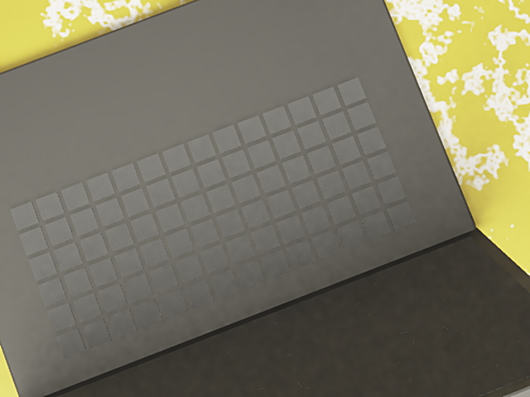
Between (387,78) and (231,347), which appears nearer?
(231,347)

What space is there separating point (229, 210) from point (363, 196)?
0.311 ft

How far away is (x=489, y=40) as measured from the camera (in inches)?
30.10

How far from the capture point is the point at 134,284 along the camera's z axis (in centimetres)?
73.4

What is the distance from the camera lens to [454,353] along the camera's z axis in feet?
1.947

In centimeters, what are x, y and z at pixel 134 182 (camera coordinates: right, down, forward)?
(-9.2, -1.1, 74.1)

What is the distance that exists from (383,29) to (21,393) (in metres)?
0.361

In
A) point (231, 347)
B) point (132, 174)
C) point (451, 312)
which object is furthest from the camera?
point (132, 174)

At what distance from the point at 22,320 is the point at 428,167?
0.304 meters

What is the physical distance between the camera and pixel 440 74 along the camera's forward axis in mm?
762

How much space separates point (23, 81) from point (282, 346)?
10.51 inches

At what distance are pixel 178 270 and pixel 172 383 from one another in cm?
9.0

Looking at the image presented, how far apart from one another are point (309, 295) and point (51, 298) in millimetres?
179

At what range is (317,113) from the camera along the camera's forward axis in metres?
0.747

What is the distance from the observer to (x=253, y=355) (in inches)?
26.59

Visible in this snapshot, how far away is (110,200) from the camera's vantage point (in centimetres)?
73.9

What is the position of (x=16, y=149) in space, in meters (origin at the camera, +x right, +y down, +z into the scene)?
(-0.175, -0.035, 0.744)

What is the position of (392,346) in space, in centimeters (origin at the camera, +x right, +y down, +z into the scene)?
(7.5, 8.8, 62.4)

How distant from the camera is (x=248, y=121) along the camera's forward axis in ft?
2.445

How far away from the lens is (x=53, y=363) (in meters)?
0.729

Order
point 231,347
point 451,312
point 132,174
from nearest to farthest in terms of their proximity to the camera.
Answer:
point 451,312 → point 231,347 → point 132,174

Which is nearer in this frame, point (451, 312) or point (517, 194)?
point (451, 312)

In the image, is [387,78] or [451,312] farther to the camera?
[387,78]
